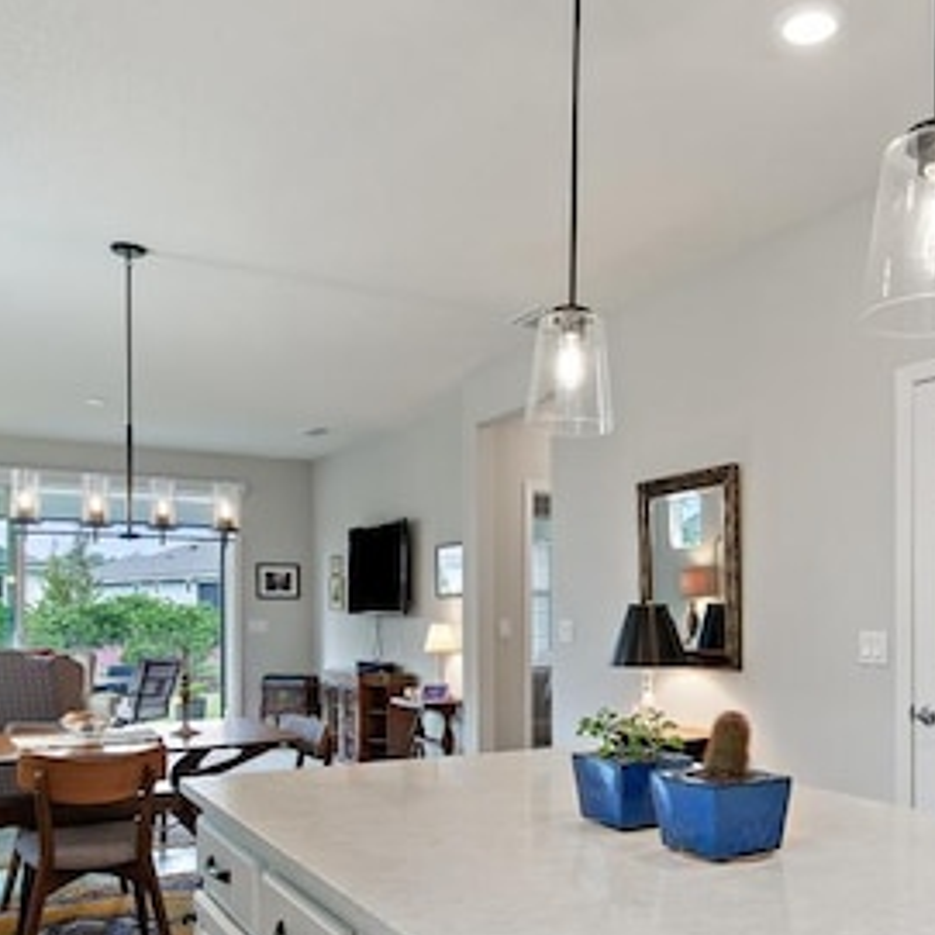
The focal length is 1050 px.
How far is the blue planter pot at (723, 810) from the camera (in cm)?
157.0
